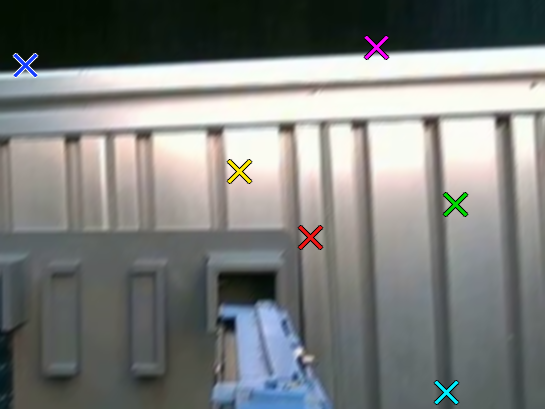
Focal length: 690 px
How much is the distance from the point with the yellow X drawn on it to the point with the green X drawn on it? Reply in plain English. Straight-line distance, the point with the yellow X drawn on it to the point with the green X drawn on it: 11.9 cm.
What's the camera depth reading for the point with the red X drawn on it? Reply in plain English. The camera sees the point with the red X drawn on it at a depth of 38.1 cm.
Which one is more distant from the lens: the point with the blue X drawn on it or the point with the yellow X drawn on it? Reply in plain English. For the point with the blue X drawn on it versus the point with the yellow X drawn on it, the deeper object is the point with the blue X drawn on it.
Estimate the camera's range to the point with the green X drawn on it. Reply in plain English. The image puts the point with the green X drawn on it at a depth of 38.5 cm.
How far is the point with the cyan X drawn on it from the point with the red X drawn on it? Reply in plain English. A string stretched from the point with the cyan X drawn on it to the point with the red X drawn on it would measure 11.2 cm.
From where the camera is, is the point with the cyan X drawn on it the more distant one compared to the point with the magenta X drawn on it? no
